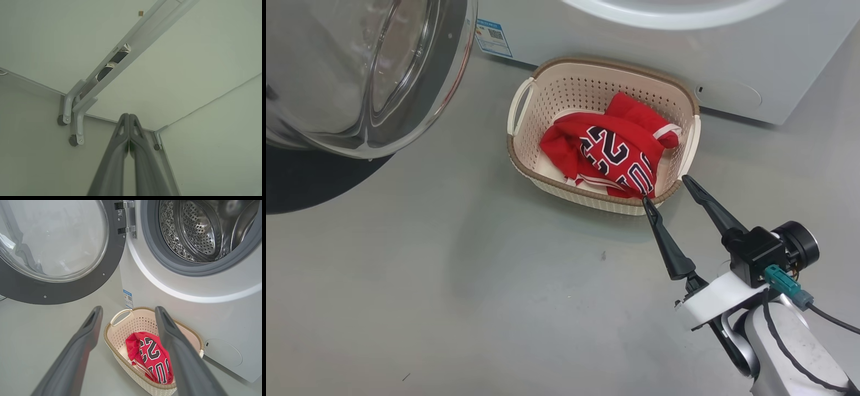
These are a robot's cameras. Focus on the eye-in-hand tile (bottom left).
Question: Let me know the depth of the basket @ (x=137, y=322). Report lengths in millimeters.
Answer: about 564 millimeters

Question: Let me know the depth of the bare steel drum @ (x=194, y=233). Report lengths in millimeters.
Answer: about 652 millimeters

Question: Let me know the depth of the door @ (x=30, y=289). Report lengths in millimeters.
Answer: about 351 millimeters

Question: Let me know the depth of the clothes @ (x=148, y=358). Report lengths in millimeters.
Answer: about 409 millimeters

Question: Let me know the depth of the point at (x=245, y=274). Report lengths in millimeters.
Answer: about 296 millimeters

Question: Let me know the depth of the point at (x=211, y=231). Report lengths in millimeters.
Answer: about 597 millimeters

